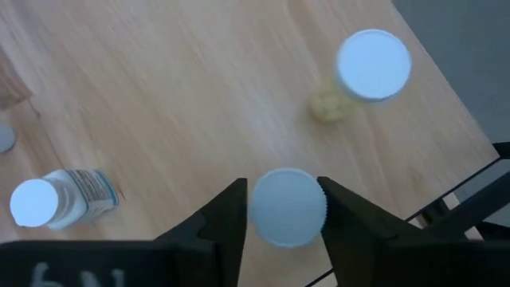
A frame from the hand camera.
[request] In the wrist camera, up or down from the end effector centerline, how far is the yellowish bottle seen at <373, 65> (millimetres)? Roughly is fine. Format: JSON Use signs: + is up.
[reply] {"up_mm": 50}
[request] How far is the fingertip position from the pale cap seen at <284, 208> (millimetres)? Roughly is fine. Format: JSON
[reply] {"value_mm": 33}
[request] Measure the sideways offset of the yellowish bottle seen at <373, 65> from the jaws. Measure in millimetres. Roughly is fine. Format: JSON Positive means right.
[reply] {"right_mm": 30}
